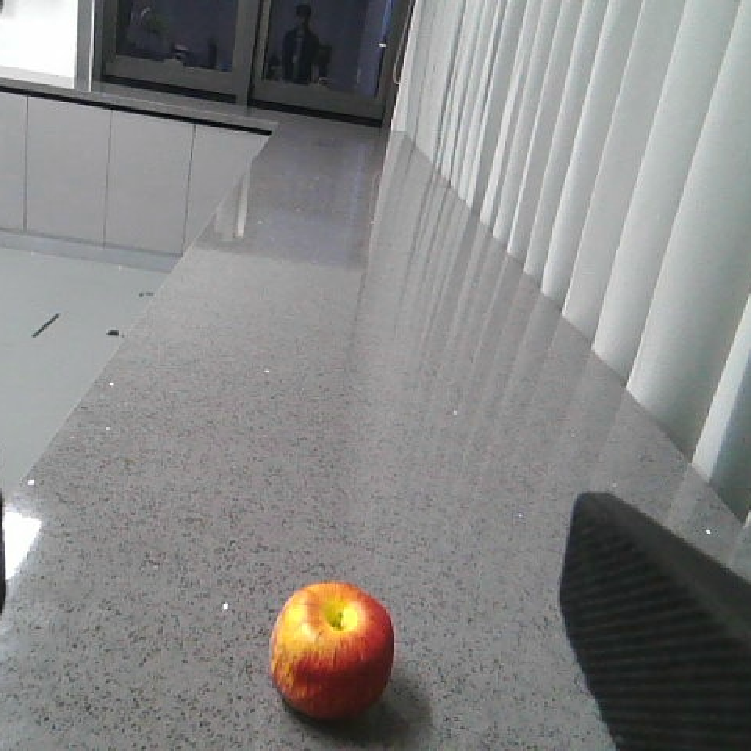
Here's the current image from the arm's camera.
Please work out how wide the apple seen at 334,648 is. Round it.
0.07 meters

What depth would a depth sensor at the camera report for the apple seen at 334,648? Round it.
0.43 meters

